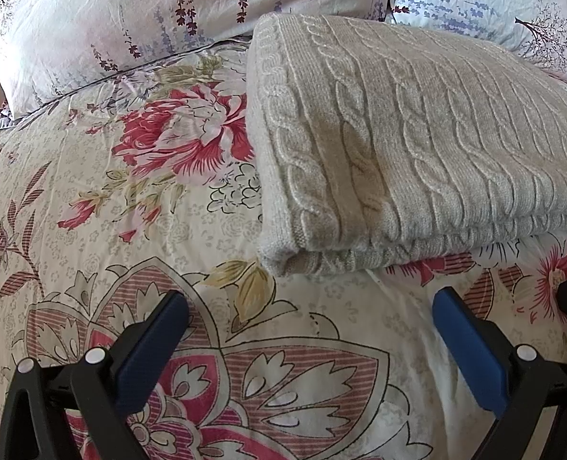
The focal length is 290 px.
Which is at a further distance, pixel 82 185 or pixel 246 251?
pixel 82 185

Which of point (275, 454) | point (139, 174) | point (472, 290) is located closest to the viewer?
point (275, 454)

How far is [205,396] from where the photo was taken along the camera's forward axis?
0.318 feet

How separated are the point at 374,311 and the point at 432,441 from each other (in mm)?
60

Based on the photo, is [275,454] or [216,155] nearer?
[275,454]

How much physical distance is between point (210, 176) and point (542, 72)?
0.289 metres

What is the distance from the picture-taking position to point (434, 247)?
0.114 m

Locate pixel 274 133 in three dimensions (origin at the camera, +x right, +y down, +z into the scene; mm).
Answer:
(-4, -38, 111)

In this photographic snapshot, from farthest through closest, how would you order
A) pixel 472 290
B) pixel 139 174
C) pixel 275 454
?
pixel 139 174 > pixel 472 290 > pixel 275 454

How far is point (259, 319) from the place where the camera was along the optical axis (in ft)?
0.378

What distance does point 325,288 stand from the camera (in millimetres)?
120

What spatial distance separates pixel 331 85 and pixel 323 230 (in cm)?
6.6

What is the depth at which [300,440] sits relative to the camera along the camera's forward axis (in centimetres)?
8.5

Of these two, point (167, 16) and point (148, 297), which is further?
point (167, 16)

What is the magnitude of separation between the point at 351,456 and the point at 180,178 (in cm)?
16.2

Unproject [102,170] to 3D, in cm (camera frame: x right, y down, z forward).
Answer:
(-13.0, -4.0, 17.7)

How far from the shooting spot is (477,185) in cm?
10.0

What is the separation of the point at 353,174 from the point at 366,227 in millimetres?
22

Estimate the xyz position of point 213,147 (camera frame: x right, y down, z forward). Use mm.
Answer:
(-45, -52, 177)

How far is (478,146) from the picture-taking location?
0.367ft

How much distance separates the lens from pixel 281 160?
10.6 centimetres

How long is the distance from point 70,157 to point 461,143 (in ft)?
0.895

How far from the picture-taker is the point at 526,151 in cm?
11.0
